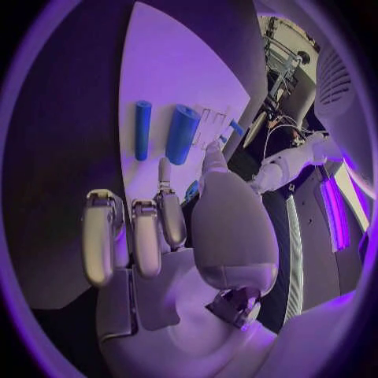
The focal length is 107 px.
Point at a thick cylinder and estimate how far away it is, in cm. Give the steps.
Position in the image: (182, 134)
Edges: (168, 131), (193, 139)
Apparent span = sqrt((193 - 168)^2 + (139 - 131)^2) = 26 px
Real span ≈ 3.0 cm
Depth = focal length * real span / apparent span = 107 * 3.0 / 26 = 12.3 cm
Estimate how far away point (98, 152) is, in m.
0.080
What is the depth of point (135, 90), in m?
0.070
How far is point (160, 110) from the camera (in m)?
0.102
